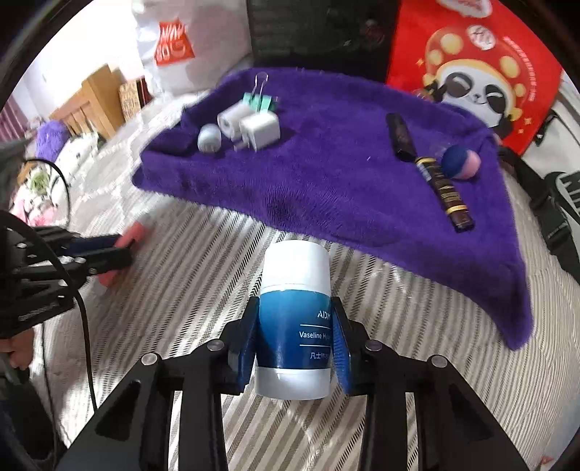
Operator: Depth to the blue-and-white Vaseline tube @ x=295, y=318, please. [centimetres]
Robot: 9.0 centimetres
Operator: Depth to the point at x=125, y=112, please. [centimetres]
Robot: 52.7 centimetres
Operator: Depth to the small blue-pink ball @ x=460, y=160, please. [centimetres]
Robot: 14.8 centimetres
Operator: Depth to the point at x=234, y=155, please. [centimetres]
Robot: 19.3 centimetres
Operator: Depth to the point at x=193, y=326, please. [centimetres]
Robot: 12.9 centimetres
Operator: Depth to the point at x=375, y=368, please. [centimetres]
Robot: 6.4 centimetres
